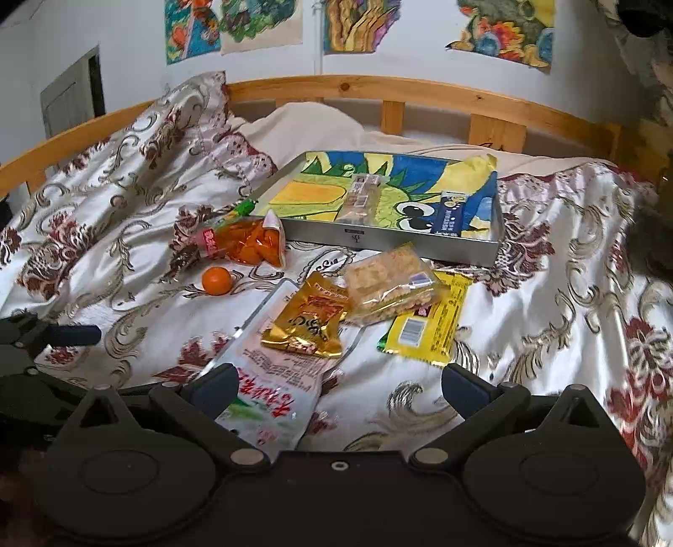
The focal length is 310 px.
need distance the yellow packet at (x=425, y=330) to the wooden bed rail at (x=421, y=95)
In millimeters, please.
Roughly 532 mm.
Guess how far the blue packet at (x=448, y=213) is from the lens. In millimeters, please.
Roughly 401 mm.
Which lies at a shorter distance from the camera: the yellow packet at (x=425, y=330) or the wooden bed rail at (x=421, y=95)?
The yellow packet.
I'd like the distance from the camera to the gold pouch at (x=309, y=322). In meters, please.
Roughly 0.263 m.
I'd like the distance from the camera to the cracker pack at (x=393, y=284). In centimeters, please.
Roughly 26.6 cm.
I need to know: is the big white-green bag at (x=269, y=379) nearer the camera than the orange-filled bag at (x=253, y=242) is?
Yes.
